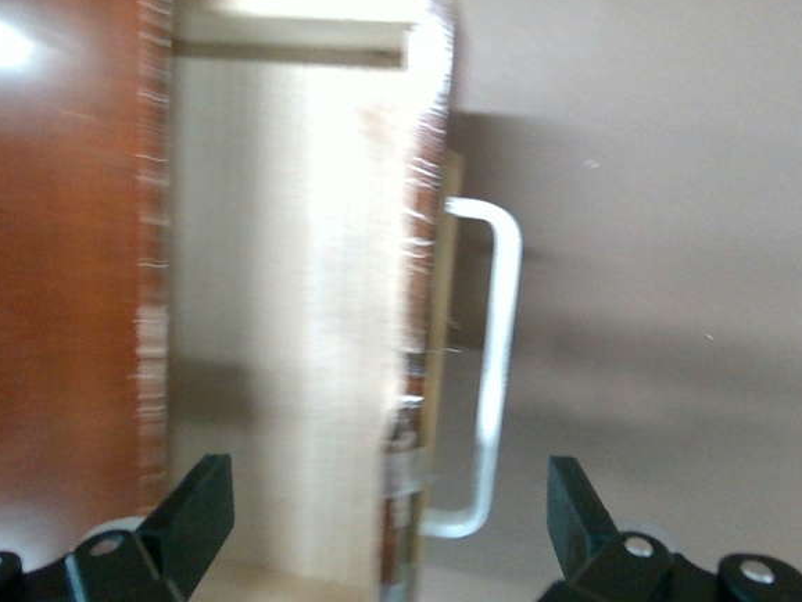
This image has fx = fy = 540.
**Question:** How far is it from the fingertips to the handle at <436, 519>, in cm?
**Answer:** 13.3 cm

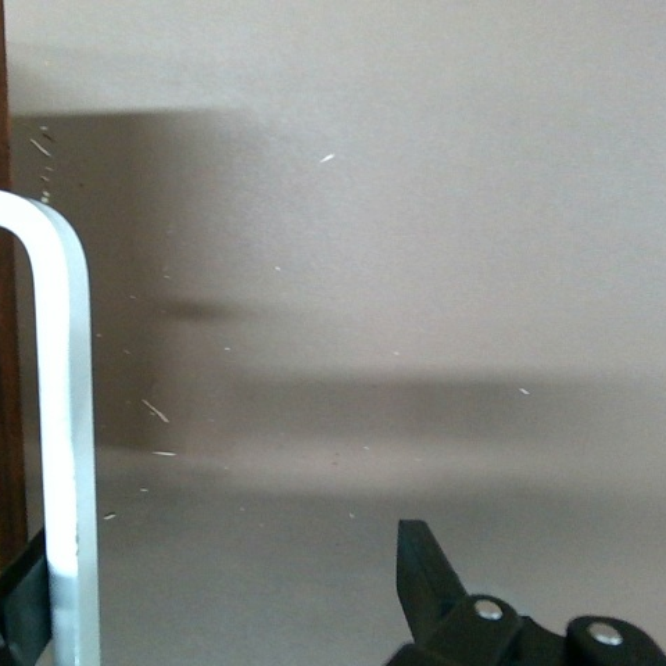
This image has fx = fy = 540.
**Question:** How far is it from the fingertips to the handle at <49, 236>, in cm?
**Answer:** 10.5 cm

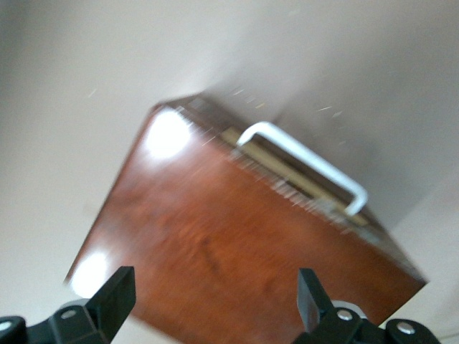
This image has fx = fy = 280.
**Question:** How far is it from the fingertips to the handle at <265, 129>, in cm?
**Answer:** 19.3 cm

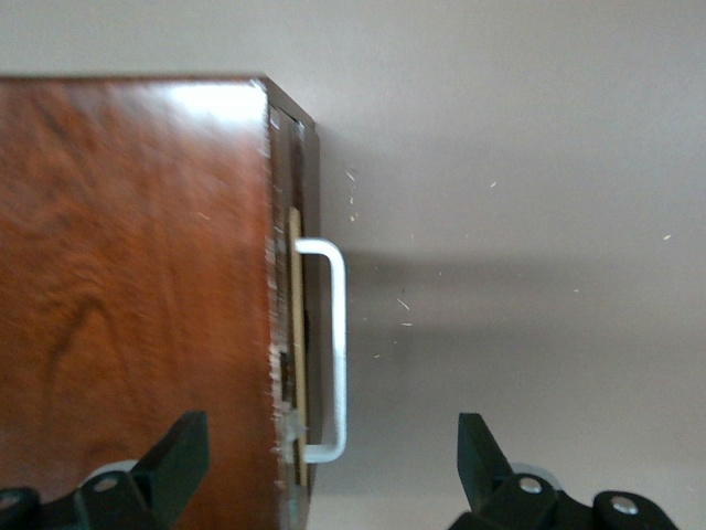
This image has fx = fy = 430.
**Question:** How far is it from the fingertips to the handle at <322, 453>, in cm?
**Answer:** 15.6 cm

